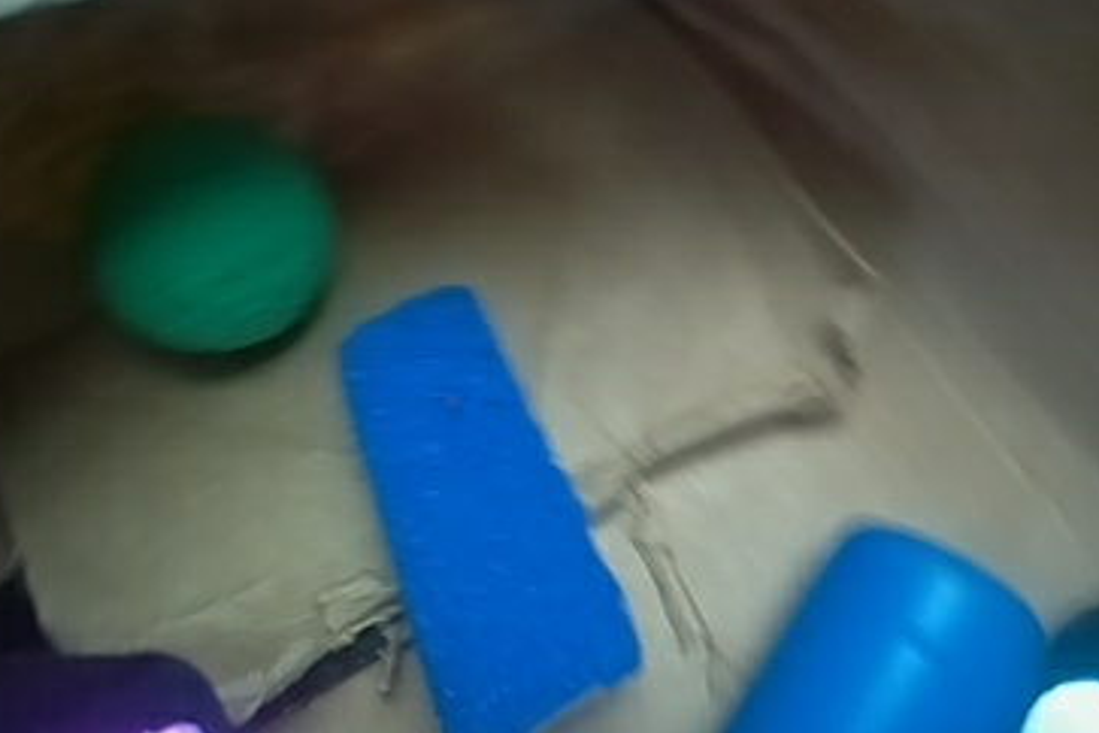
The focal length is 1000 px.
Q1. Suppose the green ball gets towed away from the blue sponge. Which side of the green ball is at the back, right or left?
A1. Right

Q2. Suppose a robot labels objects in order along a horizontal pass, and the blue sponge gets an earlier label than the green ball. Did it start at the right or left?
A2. Right

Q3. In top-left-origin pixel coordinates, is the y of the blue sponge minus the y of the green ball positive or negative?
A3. Positive

